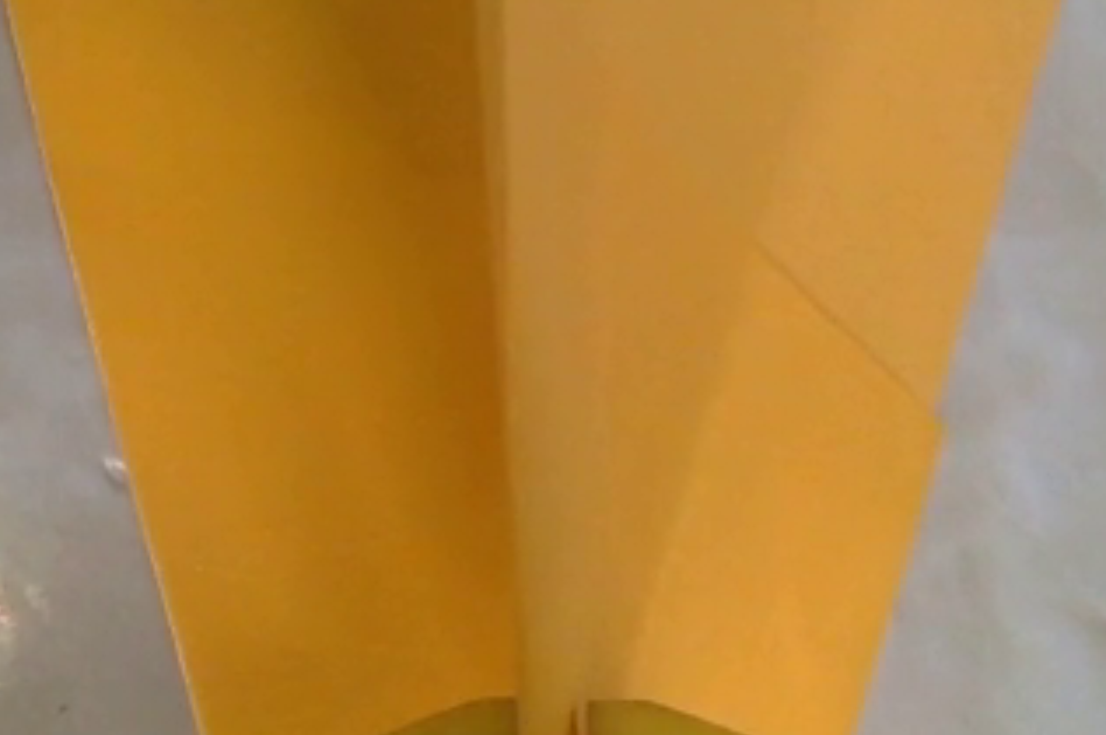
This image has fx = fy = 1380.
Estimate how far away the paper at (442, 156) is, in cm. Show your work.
Physical size ~ 9.1 cm
Opposite edges: (20, 39), (964, 302)
Size in the image = sqrt((964 - 20)**2 + (302 - 39)**2) = 980 px
Depth = focal length * physical size / size in the image = 1380 * 9.1 / 980 = 12.8 cm
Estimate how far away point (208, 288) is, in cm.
11.4
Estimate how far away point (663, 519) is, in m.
0.118
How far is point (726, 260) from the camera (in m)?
0.128
